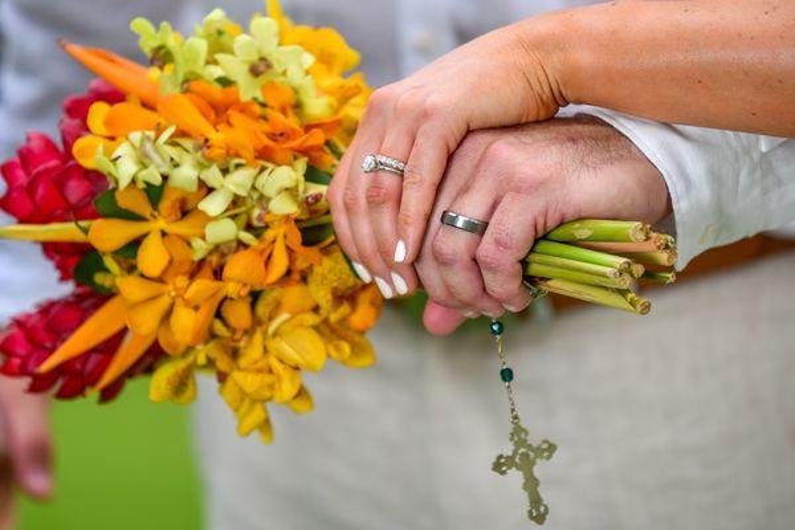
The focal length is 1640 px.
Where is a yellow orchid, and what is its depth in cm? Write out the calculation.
Location: (150, 225)
Opposite edges: (89, 241), (206, 213)
Size in pixels = √((206 - 89)² + (241 - 213)²) = 120 px
Real size ≈ 5.5 cm
Distance = focal length · real size / size in pixels = 1640 · 5.5 / 120 = 75.2 cm
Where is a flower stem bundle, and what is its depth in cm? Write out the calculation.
Location: (602, 263)
Opposite edges: (525, 263), (675, 261)
Size in pixels = √((675 - 525)² + (263 - 261)²) = 150 px
Real size ≈ 6.4 cm
Distance = focal length · real size / size in pixels = 1640 · 6.4 / 150 = 70.0 cm
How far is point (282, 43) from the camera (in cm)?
79.8
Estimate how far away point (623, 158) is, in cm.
71.9
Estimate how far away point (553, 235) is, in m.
0.72
